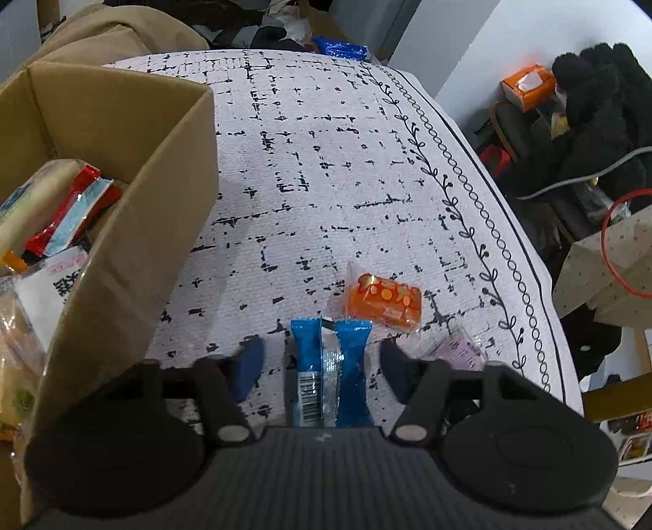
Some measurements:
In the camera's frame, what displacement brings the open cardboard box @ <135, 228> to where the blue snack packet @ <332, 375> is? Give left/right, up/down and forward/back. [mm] right 66, down 63, forward 53
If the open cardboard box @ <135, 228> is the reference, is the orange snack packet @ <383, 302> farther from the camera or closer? farther
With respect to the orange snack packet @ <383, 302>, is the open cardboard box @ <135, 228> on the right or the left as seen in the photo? left
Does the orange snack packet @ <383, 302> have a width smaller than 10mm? no
